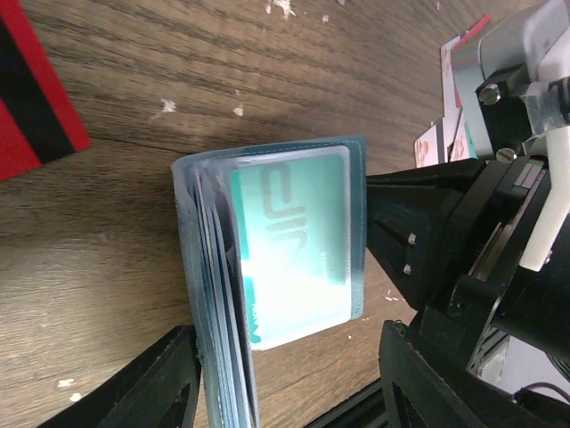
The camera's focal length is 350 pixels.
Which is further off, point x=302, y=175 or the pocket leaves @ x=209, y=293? Point x=302, y=175.
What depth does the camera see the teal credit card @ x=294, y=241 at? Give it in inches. About 5.8 in.
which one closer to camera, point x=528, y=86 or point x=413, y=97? Point x=528, y=86.
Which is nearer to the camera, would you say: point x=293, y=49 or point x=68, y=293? Point x=68, y=293.
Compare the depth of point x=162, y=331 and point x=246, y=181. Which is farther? Point x=162, y=331.
